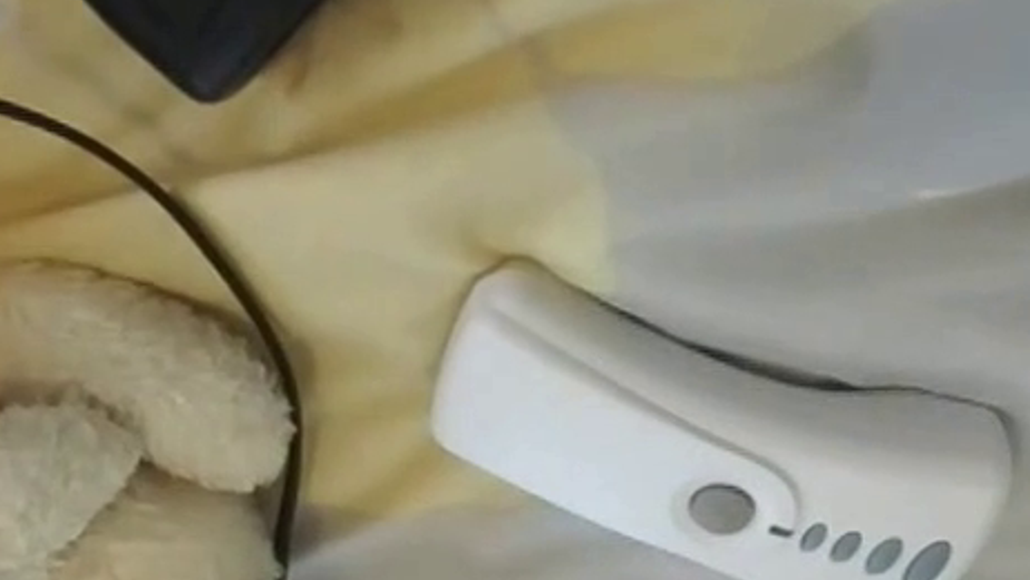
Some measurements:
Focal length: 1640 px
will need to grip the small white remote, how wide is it 4.5 cm.
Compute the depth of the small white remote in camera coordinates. 36.2 cm.
